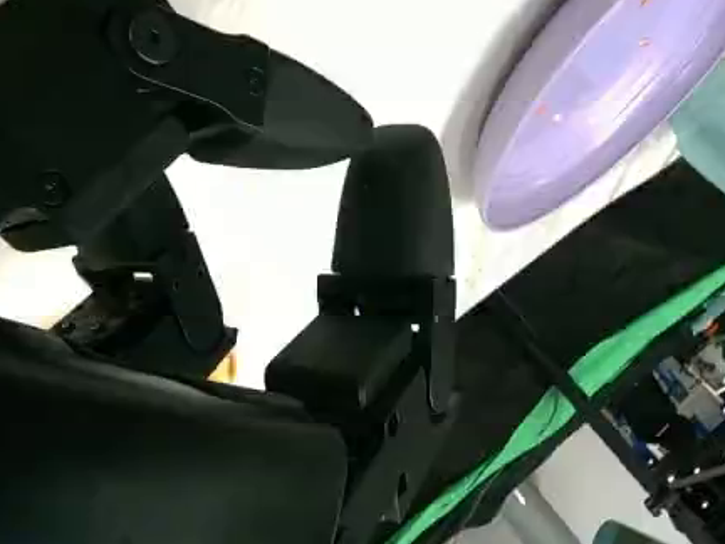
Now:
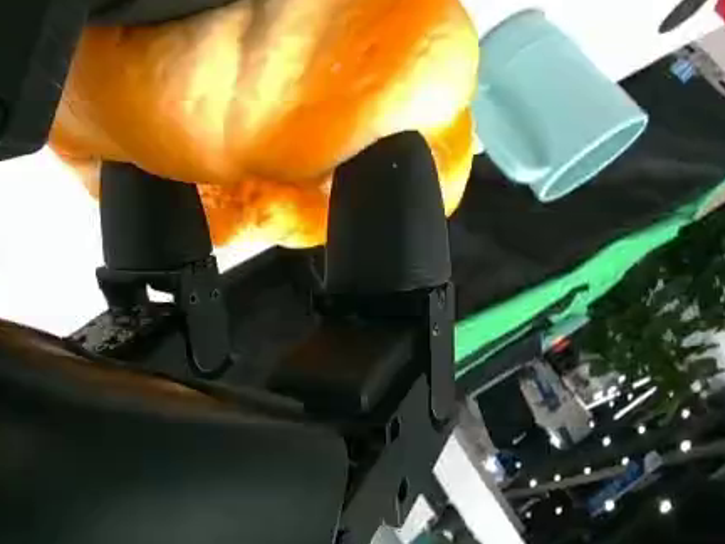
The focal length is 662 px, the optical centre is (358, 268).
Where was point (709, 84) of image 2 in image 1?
out of view
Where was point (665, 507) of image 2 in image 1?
out of view
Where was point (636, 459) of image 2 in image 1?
out of view
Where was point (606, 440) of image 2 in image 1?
out of view
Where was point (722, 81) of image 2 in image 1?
out of view
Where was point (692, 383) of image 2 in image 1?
out of view
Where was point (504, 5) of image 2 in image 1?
hidden
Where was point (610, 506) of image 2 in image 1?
out of view
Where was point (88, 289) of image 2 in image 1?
hidden
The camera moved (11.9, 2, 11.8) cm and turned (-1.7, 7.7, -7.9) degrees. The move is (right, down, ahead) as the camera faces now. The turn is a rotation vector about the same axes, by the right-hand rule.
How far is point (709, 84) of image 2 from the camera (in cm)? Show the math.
Match in image 1: out of view, so can't triangulate
Estimated depth ≈ 98.9 cm
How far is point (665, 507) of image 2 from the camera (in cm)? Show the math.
Match in image 1: out of view, so can't triangulate
Estimated depth ≈ 488.8 cm
